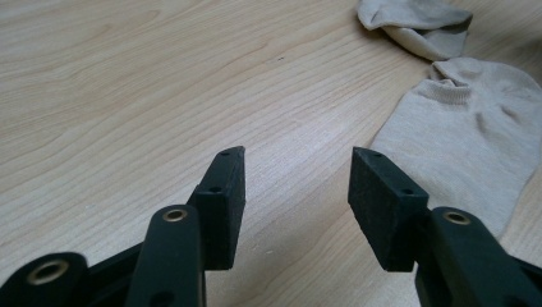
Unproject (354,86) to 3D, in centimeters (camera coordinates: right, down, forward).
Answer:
(6.3, -4.9, 20.4)

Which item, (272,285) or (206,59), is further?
(206,59)

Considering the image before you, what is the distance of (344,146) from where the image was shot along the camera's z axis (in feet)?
0.56

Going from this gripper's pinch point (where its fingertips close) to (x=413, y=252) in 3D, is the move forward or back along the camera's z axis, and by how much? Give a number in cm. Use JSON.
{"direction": "back", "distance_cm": 3.9}

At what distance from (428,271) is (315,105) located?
139 mm

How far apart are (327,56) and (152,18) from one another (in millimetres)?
153

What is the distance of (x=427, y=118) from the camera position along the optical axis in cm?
18.6

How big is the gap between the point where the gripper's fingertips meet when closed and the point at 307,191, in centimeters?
4.4

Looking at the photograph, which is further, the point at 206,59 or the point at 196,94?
the point at 206,59

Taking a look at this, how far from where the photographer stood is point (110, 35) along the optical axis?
0.720 feet

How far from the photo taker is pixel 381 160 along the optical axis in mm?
91

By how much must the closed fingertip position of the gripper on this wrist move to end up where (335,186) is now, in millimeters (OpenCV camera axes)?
(26, 12, 44)

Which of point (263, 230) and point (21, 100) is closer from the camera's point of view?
point (263, 230)

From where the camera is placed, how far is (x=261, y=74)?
20.4 centimetres

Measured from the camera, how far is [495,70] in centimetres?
20.7

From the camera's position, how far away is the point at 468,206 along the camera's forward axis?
0.497 feet

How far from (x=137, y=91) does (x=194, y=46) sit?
61 millimetres

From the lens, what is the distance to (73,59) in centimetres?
20.1

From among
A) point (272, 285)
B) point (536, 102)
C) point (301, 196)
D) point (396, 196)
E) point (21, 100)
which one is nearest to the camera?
point (396, 196)

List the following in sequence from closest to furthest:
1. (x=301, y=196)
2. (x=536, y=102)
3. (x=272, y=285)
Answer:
(x=272, y=285)
(x=301, y=196)
(x=536, y=102)

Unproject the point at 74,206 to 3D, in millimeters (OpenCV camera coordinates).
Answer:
(-99, 27, 140)

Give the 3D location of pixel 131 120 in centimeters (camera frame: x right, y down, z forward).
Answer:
(-8.7, -2.0, 17.3)

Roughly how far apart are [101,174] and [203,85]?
0.285 ft

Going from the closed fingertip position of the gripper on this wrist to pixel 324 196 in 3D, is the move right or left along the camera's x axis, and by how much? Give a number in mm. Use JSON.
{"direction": "right", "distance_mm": 19}

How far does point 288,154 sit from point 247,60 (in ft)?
0.29

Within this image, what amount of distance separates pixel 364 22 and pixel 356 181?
19.5 centimetres

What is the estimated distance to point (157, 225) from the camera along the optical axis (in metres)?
0.07
